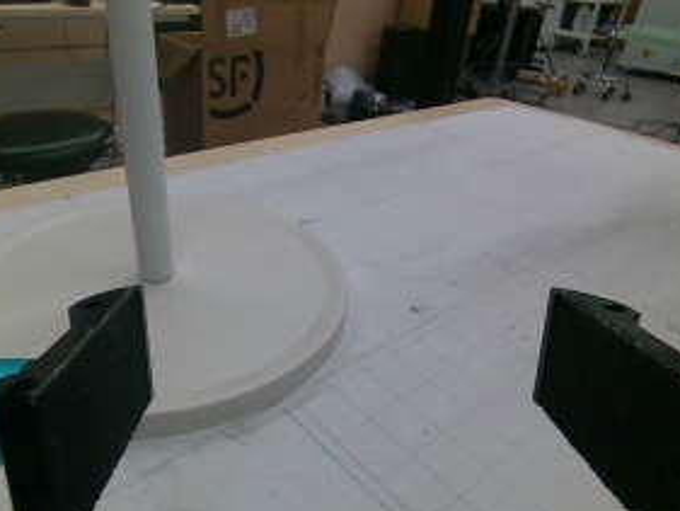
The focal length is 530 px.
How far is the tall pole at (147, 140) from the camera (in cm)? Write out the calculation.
Physical size ~ 1.9 cm
Edge pixels: (123, 142), (164, 139)
Size in the image = sqrt((164 - 123)**2 + (142 - 139)**2) = 41 px
Depth = focal length * physical size / size in the image = 530 * 1.9 / 41 = 24.6 cm
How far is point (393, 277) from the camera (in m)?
0.337
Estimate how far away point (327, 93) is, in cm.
228.6
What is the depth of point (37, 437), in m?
0.069
